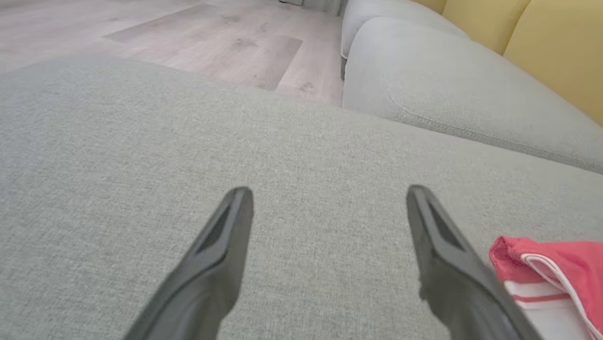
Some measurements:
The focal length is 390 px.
range to the surface at (332, 236):
10.0 in
estimated depth of the surface at (443, 291):
3.2 in
the surface at (457, 8) camera range:
90.8 in
d(the surface at (330, 57), the surface at (457, 8)):
33.7 in
Euclidean the surface at (262, 257)–the surface at (111, 6):
87.5 in
